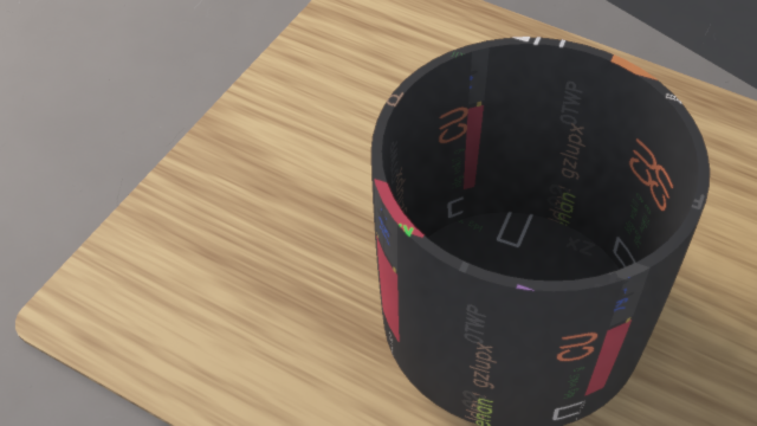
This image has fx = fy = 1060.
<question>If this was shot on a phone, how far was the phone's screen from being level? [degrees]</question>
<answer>about 38°</answer>
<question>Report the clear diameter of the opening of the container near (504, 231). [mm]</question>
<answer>about 105 mm</answer>
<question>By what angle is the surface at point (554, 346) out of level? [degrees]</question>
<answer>about 89°</answer>
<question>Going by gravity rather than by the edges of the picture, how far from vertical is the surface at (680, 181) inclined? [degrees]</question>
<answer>about 1°</answer>
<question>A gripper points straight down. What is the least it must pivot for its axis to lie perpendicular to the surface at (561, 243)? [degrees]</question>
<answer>about 0°</answer>
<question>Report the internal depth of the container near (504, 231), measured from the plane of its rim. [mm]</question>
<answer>about 95 mm</answer>
